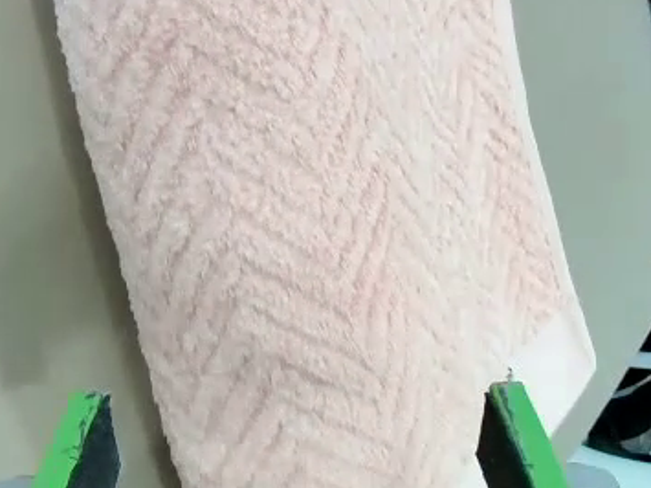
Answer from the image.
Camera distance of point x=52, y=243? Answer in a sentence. That's 175 millimetres.
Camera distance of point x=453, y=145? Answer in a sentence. That's 228 millimetres.
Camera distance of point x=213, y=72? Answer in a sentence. That's 143 millimetres.
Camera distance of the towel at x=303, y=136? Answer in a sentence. That's 154 millimetres.
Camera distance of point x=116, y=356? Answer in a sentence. That's 190 millimetres.
